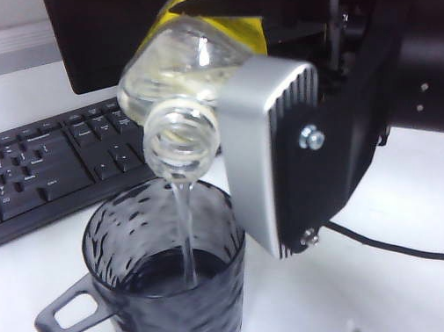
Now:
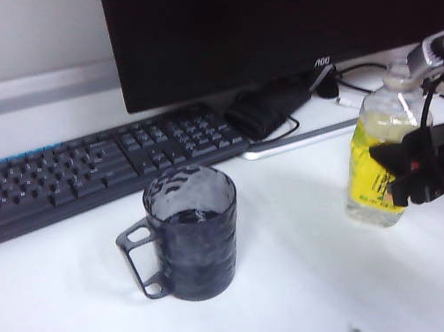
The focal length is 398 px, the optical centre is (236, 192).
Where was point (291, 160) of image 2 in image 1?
hidden
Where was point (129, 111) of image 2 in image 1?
[77, 92]
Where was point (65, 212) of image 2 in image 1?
out of view
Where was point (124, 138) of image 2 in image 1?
[76, 128]
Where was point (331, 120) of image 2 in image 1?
hidden
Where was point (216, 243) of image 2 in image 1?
[214, 314]
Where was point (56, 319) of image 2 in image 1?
out of view
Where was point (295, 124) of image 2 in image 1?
hidden
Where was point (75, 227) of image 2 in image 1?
[0, 264]
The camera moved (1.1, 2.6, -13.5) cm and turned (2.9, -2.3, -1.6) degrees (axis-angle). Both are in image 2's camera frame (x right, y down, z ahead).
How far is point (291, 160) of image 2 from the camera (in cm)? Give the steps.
Match in image 1: hidden, so can't triangulate
Depth by eye ≈ 52.2 cm
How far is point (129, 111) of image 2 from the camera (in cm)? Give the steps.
Match in image 1: (77, 92)
Lens distortion: small
Without the rotation = (77, 92) rotated by (-2.9, 2.3, 1.6) degrees = (99, 110)
Parallax in x = 99 - 129 = -30 px
Pixels from centre = 99 - 236 = -137 px
Depth = (focal length · move right - pixels from centre · move ahead) / parallax = (398 · 1.1 - (-137) · (-13.5)) / (-30) = (437.8 - 1849.5) / (-30) = -1411.7 / (-30) = 47.1 cm
